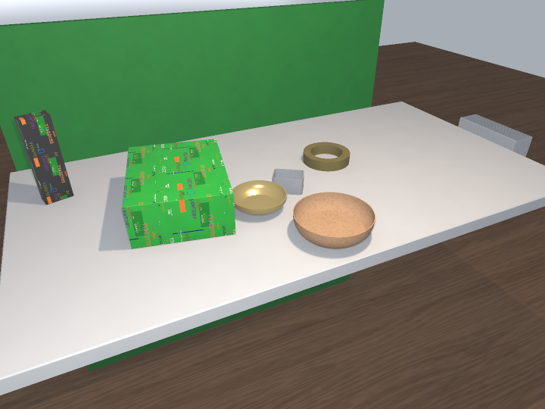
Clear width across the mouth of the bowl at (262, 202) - 106 millimetres
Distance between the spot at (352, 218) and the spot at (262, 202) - 181 millimetres
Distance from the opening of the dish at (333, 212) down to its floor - 34 millimetres
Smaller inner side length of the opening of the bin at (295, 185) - 40 millimetres
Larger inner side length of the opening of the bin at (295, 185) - 61 millimetres
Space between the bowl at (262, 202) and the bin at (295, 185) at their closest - 6 millimetres
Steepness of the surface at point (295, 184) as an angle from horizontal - 90°
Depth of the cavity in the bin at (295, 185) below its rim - 35 millimetres
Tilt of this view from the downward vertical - 58°
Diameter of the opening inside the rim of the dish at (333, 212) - 143 millimetres
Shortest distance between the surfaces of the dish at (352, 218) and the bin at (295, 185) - 68 millimetres
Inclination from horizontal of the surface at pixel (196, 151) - 0°
